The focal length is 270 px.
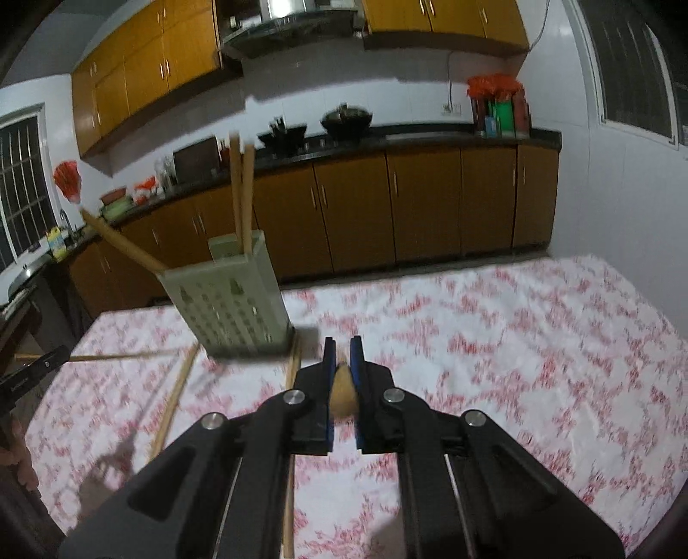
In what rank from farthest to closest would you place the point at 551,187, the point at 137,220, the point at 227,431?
1. the point at 137,220
2. the point at 551,187
3. the point at 227,431

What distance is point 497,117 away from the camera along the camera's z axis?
134.4cm

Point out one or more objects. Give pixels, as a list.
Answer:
- white wall (623,192)

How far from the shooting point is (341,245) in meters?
1.527

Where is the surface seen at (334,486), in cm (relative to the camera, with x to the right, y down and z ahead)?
(-0.6, 17.6, 17.6)

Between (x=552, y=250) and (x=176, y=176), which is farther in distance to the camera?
(x=176, y=176)

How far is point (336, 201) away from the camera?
1.386 m

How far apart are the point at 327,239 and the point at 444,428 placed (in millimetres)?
1470

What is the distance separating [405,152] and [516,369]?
4.132 feet

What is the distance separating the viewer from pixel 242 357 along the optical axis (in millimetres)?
327

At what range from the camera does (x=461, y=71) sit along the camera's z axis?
4.429ft

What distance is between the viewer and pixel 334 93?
4.977ft

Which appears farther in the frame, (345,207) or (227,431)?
(345,207)

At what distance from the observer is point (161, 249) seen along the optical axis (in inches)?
60.24

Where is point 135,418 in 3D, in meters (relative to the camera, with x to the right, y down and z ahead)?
(-0.280, 0.187, 0.237)

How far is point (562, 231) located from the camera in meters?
1.287

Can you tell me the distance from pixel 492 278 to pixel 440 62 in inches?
74.96

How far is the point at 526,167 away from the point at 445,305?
1.465 m
